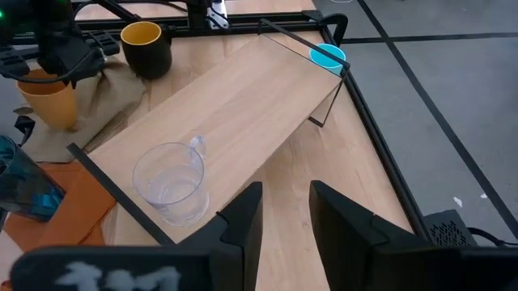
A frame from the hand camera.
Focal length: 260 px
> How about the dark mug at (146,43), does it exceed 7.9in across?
No.
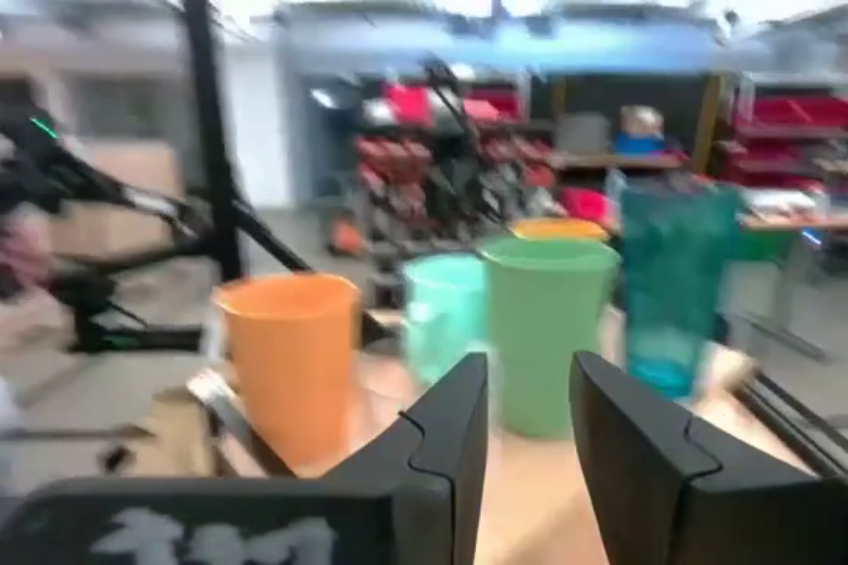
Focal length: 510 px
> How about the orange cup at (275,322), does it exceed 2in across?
Yes.
